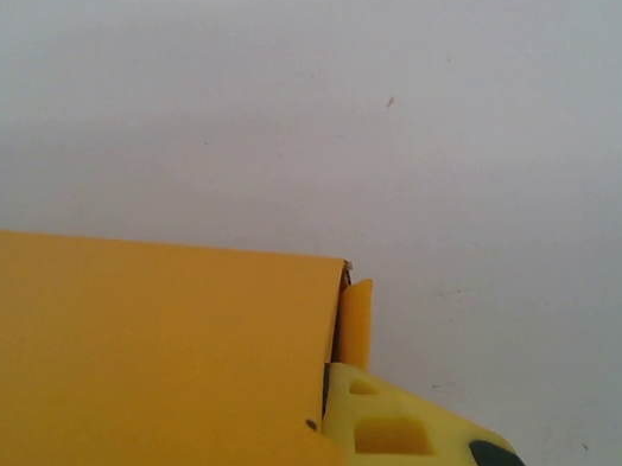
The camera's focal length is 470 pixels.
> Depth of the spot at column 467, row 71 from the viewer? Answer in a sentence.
The camera sees the spot at column 467, row 71 at a depth of 20.5 centimetres.
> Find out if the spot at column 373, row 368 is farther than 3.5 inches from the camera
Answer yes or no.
Yes.
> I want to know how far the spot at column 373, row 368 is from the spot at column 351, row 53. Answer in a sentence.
The straight-line distance between the spot at column 373, row 368 and the spot at column 351, row 53 is 13.9 centimetres.
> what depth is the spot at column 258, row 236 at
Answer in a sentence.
The camera sees the spot at column 258, row 236 at a depth of 18.3 centimetres.
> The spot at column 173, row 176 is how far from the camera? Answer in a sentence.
Seen from the camera, the spot at column 173, row 176 lies at a depth of 19.4 centimetres.
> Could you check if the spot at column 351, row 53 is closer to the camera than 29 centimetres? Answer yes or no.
Yes.
